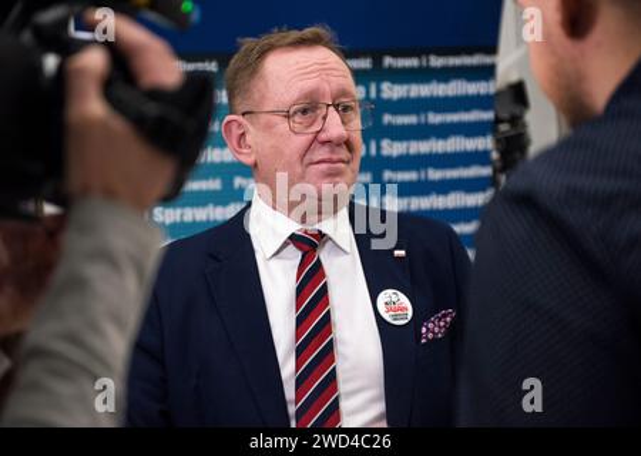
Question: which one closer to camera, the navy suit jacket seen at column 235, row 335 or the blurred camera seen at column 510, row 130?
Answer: the navy suit jacket

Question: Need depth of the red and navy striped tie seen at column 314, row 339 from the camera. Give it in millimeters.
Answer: 2283 millimeters

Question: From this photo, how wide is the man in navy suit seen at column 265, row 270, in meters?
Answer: 0.481 meters

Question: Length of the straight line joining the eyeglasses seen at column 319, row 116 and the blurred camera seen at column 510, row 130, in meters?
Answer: 0.899 meters

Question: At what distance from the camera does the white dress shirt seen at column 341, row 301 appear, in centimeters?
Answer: 235.8 centimeters

